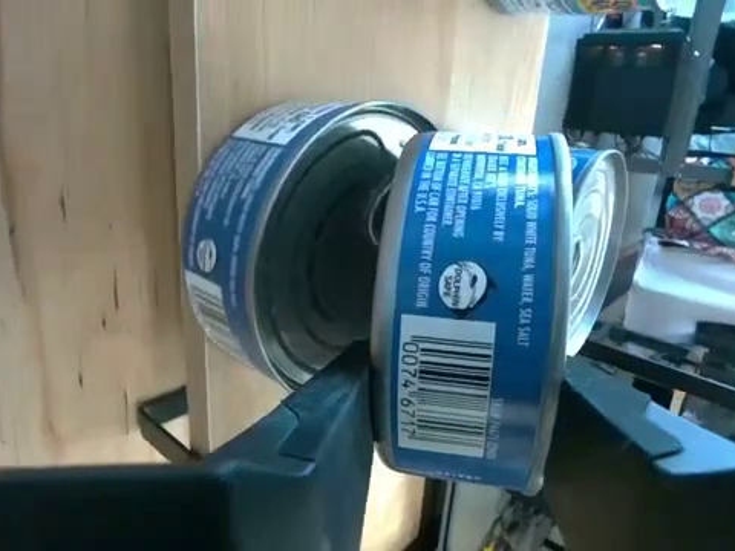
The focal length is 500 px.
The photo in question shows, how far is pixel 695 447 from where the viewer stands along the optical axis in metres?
0.058

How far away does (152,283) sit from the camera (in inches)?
6.97

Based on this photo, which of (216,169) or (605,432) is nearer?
(605,432)

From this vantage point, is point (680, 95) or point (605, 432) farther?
point (680, 95)

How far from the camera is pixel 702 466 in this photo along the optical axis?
5.4 centimetres

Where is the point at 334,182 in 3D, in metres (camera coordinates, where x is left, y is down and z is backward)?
(0.008, -0.023, -0.124)

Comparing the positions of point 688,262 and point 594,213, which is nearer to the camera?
point 594,213

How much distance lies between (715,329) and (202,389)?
14.968 ft

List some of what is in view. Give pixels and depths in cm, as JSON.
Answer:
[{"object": "blue-labelled can", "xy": [486, 306], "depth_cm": 8.2}]

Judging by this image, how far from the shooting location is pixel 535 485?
3.57 inches

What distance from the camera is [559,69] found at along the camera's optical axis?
7.546ft

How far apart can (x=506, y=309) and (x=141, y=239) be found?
0.133 metres

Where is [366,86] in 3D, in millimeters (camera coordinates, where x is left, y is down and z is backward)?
(0, -63, -166)

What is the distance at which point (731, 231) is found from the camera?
3.655 m

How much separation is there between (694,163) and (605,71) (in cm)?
82.0

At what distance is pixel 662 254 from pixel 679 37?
2.350 metres

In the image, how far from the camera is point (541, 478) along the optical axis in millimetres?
90

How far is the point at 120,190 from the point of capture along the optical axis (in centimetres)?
16.2
